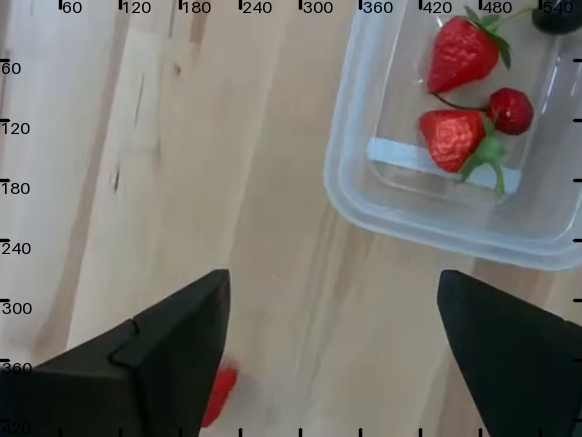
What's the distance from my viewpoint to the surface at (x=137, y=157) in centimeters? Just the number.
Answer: 23.3
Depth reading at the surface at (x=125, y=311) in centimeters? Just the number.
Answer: 24.5
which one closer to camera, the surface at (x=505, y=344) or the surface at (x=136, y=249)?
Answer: surface at (x=505, y=344)
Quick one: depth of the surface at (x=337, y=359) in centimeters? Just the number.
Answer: 23.2
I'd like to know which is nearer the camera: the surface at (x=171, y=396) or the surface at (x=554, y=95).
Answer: surface at (x=171, y=396)
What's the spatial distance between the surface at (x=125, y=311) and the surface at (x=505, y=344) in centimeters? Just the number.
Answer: 22.5
